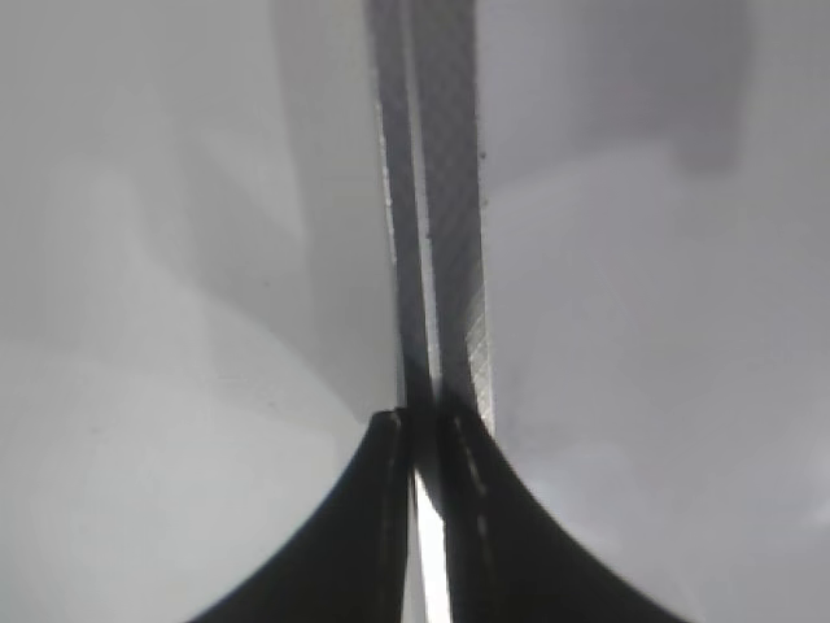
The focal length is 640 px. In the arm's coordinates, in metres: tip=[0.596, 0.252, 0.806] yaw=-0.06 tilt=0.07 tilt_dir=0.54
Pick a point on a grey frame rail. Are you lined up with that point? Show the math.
Grey frame rail: at (435, 209)
Going straight down, the gripper lands at: (421, 411)
Gap right in the picture: about 0.002 m
Gap up in the picture: about 0.045 m
Picture right, in the arm's axes = (cos(yaw), sin(yaw)) = (cos(-0.06), sin(-0.06)) = (0.998, -0.060)
Picture up, in the arm's axes = (-sin(yaw), cos(yaw)) = (0.060, 0.998)
Move = gap right * picture right + gap up * picture up = 0.002 * (0.998, -0.060) + 0.045 * (0.060, 0.998) = (0.005, 0.045) m
New position = tip + move = (0.596, 0.252) + (0.005, 0.045) = (0.601, 0.297) m
Distance to move = sqrt(0.005^2 + 0.045^2) = 0.045 m
Lined up (within 0.02 m)? 0.045 >= 0.02, so no
